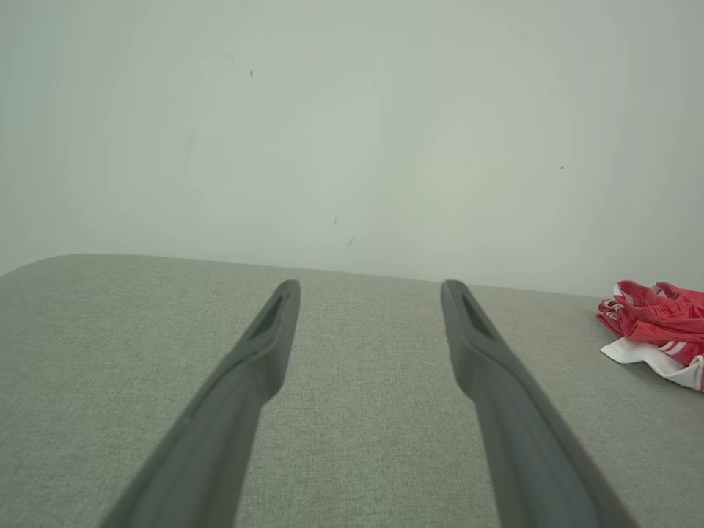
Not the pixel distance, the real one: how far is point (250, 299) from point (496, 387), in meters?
Estimated: 0.356 meters.
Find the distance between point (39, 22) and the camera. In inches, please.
Approximately 17.7 inches.
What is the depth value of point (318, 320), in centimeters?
I'd estimate 37.5 centimeters.
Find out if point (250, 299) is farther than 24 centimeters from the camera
yes
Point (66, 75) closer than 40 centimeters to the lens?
no
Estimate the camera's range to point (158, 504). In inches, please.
1.9 inches.
